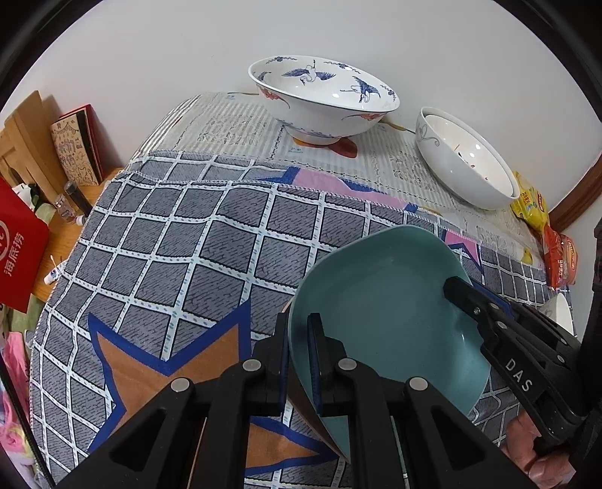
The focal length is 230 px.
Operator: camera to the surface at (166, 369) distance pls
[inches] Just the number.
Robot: 4.6
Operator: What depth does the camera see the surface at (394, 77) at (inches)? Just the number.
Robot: 10.1
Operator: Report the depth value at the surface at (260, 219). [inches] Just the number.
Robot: 7.2
